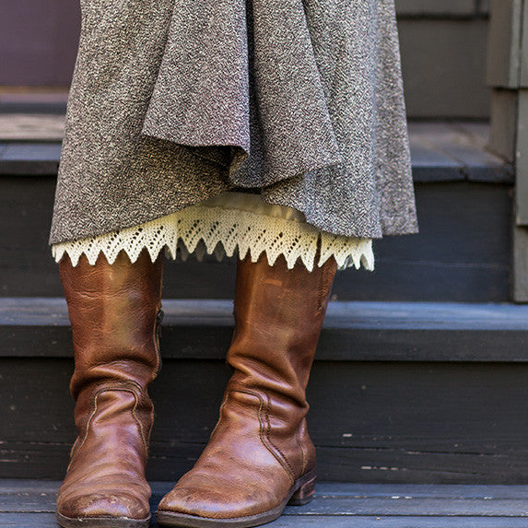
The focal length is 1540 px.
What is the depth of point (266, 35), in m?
1.542
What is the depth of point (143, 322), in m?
1.610
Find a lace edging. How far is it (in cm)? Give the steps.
Position in the image: (224, 240)
Opposite edges: (57, 243), (371, 240)
Span in the image = √((371 - 57)² + (243 - 240)²) = 314 px
Actual span ≈ 33.1 cm
Distance from the camera = focal length · actual span / span in the image = 1540 · 33.1 / 314 = 162.3 cm
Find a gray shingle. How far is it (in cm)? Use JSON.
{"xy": [505, 20], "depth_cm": 193.9}
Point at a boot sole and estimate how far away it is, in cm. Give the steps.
Position in the image: (240, 522)
Opposite edges: (158, 526), (313, 494)
Span in the image = √((313 - 158)² + (526 - 494)²) = 158 px
Actual span ≈ 15.9 cm
Distance from the camera = focal length · actual span / span in the image = 1540 · 15.9 / 158 = 155.0 cm
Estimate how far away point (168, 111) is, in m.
1.515
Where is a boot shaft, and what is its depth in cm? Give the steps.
Position in the image: (277, 326)
Opposite edges: (268, 393), (284, 258)
Span in the image = √((284 - 268)² + (393 - 258)²) = 136 px
Actual span ≈ 14.4 cm
Distance from the camera = focal length · actual span / span in the image = 1540 · 14.4 / 136 = 163.1 cm
